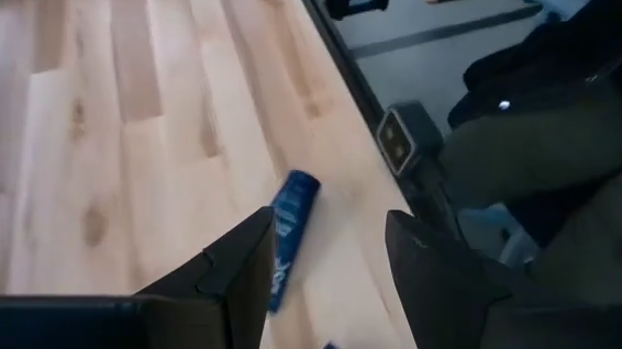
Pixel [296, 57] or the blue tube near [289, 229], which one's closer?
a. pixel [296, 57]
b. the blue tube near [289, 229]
b
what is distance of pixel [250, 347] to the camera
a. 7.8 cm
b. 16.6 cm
a
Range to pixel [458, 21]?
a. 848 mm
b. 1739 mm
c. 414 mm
b
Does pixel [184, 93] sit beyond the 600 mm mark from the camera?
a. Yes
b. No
b
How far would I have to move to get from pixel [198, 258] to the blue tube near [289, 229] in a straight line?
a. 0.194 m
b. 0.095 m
a
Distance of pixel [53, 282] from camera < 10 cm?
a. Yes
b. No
b
